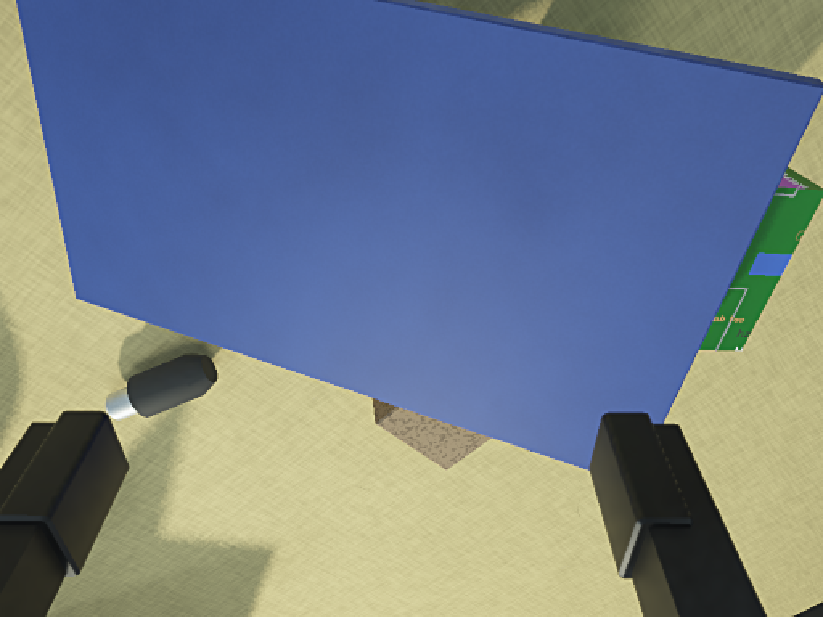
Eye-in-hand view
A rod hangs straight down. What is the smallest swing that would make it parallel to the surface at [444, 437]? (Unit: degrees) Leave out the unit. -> 90
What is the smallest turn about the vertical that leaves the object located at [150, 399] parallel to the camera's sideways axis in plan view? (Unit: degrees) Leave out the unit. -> 21
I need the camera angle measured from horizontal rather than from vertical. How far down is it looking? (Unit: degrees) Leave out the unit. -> 55
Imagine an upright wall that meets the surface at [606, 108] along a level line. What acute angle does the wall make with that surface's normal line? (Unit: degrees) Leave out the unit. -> 26
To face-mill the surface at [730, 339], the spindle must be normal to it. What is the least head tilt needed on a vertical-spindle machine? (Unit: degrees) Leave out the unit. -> 0
